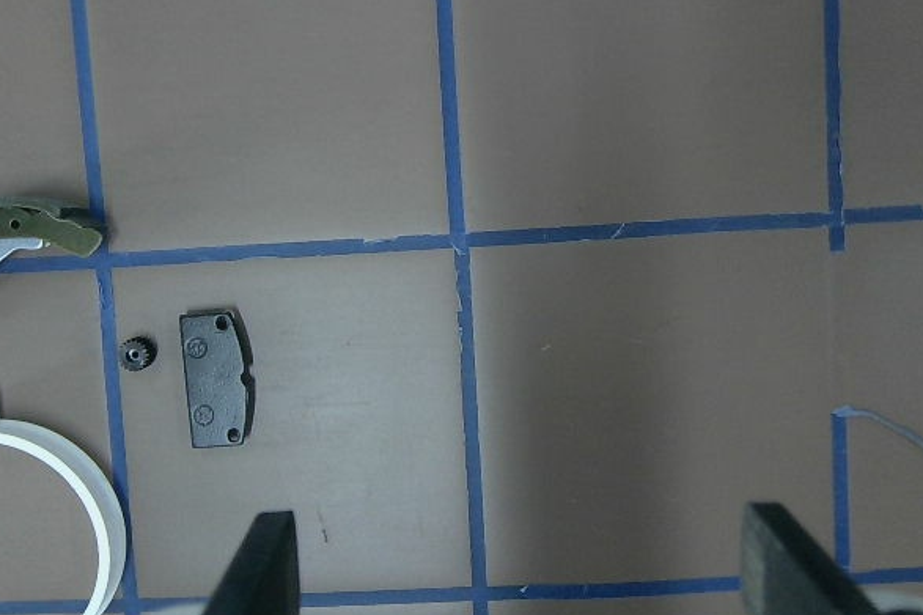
<question>What is the current distance between the fingertips and the small black bearing gear at (136, 354)? Give it in cm.</question>
<answer>39.6</answer>
